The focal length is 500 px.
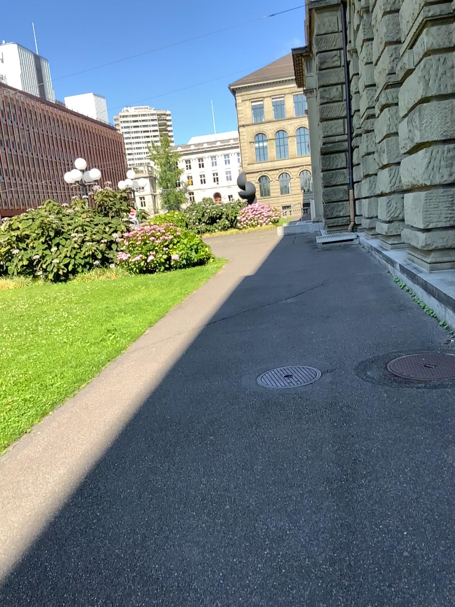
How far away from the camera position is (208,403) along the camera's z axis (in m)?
4.02

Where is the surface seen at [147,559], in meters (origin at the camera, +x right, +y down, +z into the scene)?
(-0.36, 1.18, 2.26)

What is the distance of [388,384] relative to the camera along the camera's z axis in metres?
3.93

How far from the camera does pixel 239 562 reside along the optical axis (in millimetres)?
2164

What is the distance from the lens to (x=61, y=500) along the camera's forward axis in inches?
111

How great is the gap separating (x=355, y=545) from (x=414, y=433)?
1.12 meters

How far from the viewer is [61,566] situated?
7.49 ft

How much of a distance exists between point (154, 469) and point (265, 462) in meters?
0.67

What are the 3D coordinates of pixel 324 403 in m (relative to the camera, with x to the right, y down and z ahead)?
(0.73, 0.79, 3.75)

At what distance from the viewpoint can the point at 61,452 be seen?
11.2 feet

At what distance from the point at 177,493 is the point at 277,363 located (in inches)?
89.0

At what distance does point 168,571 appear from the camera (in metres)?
2.17

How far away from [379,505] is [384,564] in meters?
0.40

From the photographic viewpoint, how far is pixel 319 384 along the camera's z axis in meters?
4.16

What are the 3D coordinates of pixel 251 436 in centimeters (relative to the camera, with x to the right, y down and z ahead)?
(16, 93, 335)

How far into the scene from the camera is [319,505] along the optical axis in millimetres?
2482
